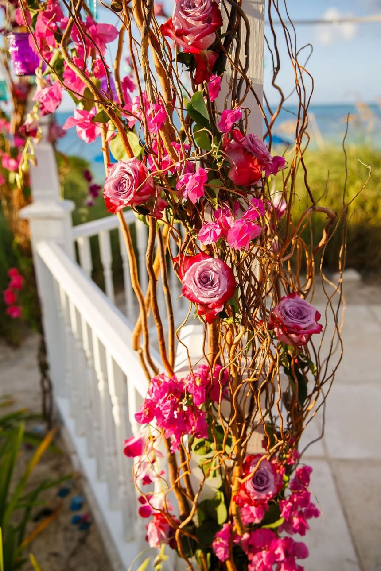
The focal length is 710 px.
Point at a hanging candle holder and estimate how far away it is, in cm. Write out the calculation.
Position in the image: (22, 54)
Opposite edges: (15, 33), (29, 75)
Size in the image = √((29 − 15)² + (75 − 33)²) = 44 px
Real size ≈ 10.2 cm
Depth = focal length × real size / size in the image = 710 × 10.2 / 44 = 164.6 cm
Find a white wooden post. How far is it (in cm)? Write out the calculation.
Position in the image: (42, 229)
Opposite edges: (44, 117), (58, 394)
Size in the image = √((58 − 44)² + (394 − 117)²) = 277 px
Real size ≈ 104.5 cm
Depth = focal length × real size / size in the image = 710 × 104.5 / 277 = 267.9 cm
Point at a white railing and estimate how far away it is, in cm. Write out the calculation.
Position in the image: (98, 395)
Opposite edges: (56, 244), (127, 568)
Size in the image = √((127 − 56)² + (568 − 244)²) = 332 px
Real size ≈ 102.7 cm
Depth = focal length × real size / size in the image = 710 × 102.7 / 332 = 219.6 cm
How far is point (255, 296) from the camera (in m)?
1.410
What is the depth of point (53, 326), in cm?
286.4
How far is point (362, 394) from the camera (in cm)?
296.1
